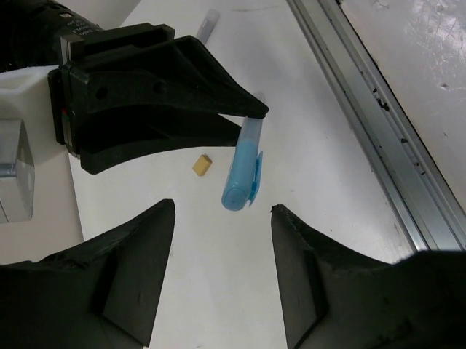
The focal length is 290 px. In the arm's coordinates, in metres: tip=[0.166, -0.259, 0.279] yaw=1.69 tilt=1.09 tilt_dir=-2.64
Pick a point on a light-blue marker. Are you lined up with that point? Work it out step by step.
Light-blue marker: pixel (243, 182)
Spot straight below the gripper: (235, 208)
Offset right in the picture ≈ 0.006 m
Offset up in the picture ≈ 0.014 m
Picture right, in the arm's axes = (cos(yaw), sin(yaw)) = (cos(1.69), sin(1.69)) = (-0.119, 0.993)
Picture up, in the arm's axes = (-sin(yaw), cos(yaw)) = (-0.993, -0.119)
Move = offset right × picture right + offset up × picture up = 0.006 × (-0.119, 0.993) + 0.014 × (-0.993, -0.119) = (-0.015, 0.004) m
Target = tip + move = (0.166, -0.259) + (-0.015, 0.004) = (0.151, -0.255) m
Length of the move = √((-0.015)² + 0.004²) = 0.016 m
Lined up (within 0.02 m)? 0.016 < 0.02, so yes
